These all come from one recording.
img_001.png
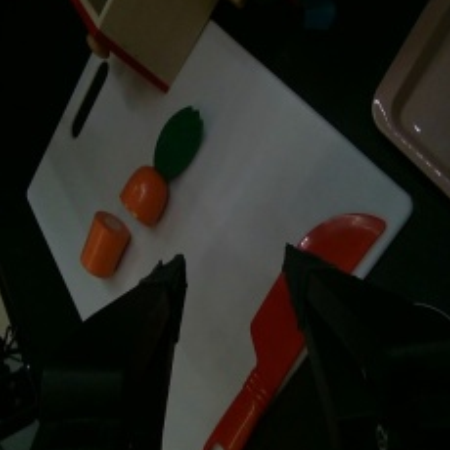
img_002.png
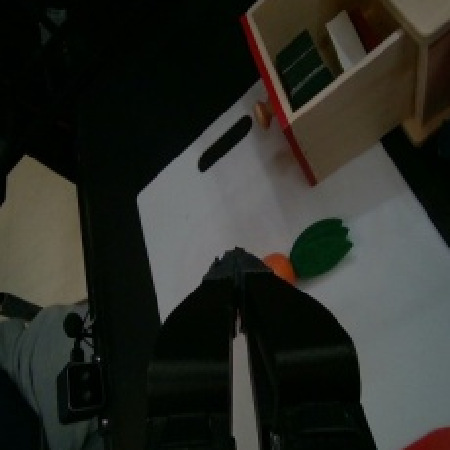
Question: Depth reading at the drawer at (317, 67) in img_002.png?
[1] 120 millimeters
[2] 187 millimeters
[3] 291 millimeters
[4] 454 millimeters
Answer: 3

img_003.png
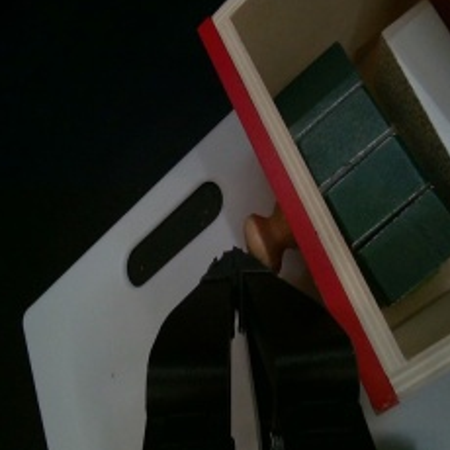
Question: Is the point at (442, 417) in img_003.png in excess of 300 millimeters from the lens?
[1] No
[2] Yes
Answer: 1

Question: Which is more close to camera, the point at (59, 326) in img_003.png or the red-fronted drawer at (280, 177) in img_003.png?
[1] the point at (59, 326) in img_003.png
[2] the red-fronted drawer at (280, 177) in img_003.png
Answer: 2

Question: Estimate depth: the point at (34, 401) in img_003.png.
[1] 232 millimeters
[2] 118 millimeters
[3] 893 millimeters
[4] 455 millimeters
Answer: 1

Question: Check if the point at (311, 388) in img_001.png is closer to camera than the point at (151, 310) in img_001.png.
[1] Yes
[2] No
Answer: 2

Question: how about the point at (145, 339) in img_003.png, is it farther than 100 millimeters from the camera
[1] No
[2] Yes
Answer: 2

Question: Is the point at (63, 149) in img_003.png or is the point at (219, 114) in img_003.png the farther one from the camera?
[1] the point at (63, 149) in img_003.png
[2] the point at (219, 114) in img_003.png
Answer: 1

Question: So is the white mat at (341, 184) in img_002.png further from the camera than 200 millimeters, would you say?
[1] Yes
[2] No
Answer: 1

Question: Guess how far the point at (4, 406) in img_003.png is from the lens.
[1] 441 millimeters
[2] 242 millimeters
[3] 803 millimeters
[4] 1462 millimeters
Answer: 2

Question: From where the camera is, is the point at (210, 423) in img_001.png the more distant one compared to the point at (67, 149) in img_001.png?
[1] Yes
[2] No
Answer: 2

